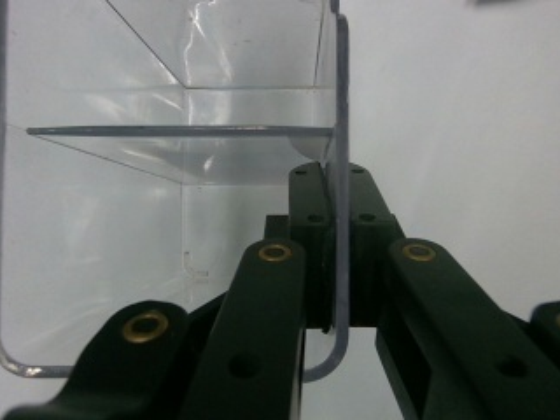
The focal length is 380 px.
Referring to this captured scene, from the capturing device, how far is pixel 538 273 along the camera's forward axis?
6.64 inches

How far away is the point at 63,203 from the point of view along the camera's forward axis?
0.114m

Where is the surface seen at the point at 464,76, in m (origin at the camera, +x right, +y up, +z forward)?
(0.091, 0.066, 0.182)

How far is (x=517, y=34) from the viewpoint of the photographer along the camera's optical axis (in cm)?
17.9

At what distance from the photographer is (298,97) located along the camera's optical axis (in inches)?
7.74

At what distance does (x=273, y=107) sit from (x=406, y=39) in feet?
0.248

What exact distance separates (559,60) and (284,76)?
0.134 metres

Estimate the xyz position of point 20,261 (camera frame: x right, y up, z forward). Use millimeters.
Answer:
(-65, -13, 98)

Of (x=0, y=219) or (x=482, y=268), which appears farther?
(x=482, y=268)

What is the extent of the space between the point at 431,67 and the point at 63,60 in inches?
6.23

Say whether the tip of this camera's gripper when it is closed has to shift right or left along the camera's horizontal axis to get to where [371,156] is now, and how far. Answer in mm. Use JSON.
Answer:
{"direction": "right", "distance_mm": 30}

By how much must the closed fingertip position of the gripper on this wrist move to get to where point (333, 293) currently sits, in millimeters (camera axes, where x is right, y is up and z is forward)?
(-4, -12, -30)

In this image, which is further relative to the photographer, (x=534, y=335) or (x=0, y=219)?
(x=0, y=219)

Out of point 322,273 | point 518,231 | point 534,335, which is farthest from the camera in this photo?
point 518,231

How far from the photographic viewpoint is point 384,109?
186 millimetres

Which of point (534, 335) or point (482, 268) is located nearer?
point (534, 335)

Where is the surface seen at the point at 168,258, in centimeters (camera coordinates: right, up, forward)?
(-5.3, -2.3, 18.5)

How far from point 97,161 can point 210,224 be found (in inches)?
2.87

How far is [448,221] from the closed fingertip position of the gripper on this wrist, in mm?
92

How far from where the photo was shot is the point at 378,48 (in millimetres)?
189

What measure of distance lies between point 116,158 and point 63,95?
30 millimetres

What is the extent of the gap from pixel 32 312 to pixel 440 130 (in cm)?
17.6

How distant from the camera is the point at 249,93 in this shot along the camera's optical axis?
0.660 ft

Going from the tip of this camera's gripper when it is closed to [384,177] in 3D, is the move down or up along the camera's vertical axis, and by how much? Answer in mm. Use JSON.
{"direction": "up", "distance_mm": 22}

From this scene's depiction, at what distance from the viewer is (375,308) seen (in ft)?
0.275

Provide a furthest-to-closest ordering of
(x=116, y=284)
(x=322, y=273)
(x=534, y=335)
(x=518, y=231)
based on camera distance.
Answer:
(x=518, y=231)
(x=116, y=284)
(x=322, y=273)
(x=534, y=335)

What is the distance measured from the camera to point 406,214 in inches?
7.11
